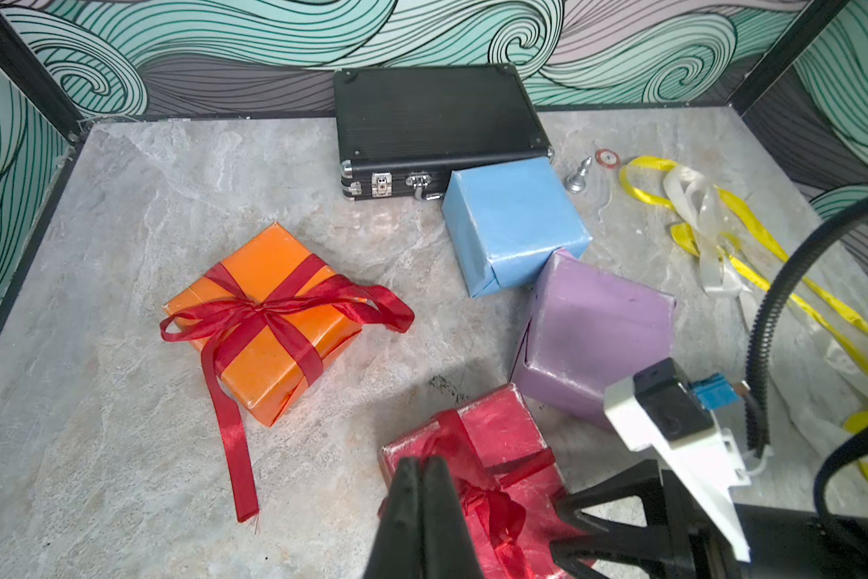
1. For alignment with the red ribbon at (230,320), would you move the gripper left or right?
left
2. For alignment with the lilac gift box at (600,320), would you move the gripper left or right?
right
3. For alignment with the orange box at (262,377), would you move the gripper left or right?
left
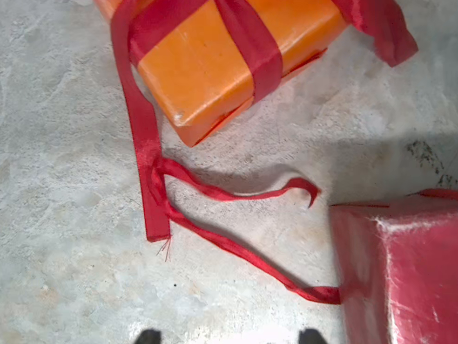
4. For alignment with the orange gift box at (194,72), would you move the gripper left or right?
left
